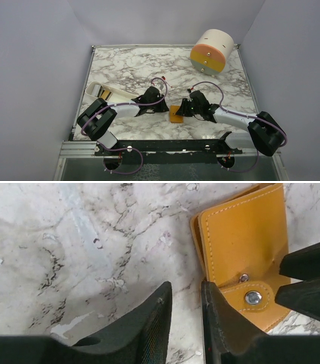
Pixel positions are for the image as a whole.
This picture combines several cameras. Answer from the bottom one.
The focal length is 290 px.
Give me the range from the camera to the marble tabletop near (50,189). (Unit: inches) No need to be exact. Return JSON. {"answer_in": 5}
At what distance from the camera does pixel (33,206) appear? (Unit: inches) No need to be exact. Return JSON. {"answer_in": 5}
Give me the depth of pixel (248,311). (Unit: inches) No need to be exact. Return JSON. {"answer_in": 7}
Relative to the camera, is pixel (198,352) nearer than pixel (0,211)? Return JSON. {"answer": false}
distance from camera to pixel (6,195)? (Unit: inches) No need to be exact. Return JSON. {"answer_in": 5}
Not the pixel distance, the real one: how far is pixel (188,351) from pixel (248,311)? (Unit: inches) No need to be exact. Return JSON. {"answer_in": 2}
